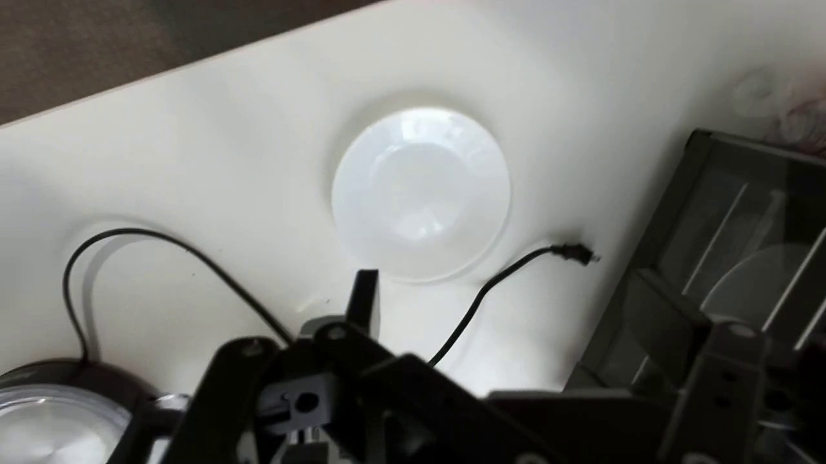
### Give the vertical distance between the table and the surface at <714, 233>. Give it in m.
Its height is 0.10 m.

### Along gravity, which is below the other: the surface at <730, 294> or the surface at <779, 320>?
It's the surface at <730, 294>.

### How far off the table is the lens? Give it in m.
It's 0.43 m up.

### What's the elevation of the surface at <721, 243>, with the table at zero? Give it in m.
It's 0.11 m up.

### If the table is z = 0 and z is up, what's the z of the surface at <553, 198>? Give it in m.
It's 0.00 m up.

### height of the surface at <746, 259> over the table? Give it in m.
It's 0.13 m up.

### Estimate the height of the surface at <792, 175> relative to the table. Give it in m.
Its height is 0.13 m.

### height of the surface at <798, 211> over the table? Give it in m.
It's 0.14 m up.

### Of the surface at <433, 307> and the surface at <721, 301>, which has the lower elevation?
It's the surface at <433, 307>.

